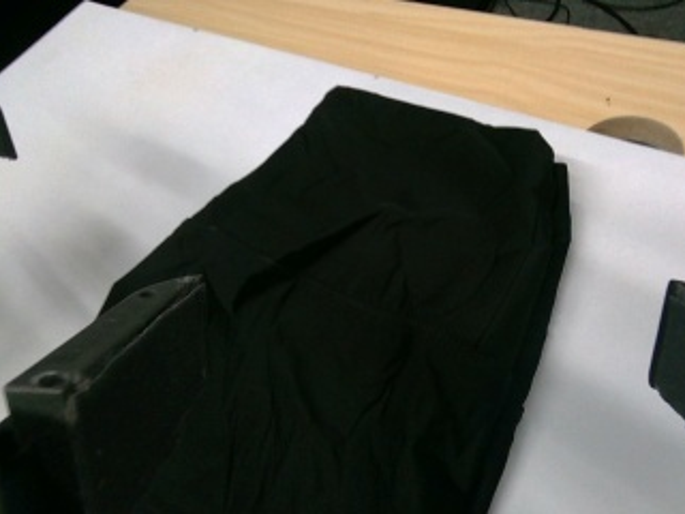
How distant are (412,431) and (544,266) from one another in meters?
0.078

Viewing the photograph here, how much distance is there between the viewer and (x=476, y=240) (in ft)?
0.604

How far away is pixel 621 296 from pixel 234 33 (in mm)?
391

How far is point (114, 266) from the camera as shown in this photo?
0.274 meters

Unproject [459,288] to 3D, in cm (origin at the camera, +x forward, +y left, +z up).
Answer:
(17.2, -4.4, -1.2)

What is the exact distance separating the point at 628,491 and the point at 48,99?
0.498 m

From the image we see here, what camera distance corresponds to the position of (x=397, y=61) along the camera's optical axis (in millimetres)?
324

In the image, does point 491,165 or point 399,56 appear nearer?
point 491,165

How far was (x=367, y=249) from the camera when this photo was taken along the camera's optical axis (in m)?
0.201

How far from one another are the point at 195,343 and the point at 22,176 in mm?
373

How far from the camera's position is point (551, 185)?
179 mm

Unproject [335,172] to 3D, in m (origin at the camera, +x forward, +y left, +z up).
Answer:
(0.241, 0.003, 0.044)

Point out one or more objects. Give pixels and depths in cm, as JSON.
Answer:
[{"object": "cloth", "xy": [379, 322], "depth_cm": 18.0}]

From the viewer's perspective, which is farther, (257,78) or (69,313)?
(257,78)

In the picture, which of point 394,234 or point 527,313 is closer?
point 527,313

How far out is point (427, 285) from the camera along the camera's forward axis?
17.7 cm

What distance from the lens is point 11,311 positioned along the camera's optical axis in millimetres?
286

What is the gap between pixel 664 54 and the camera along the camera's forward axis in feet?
0.795
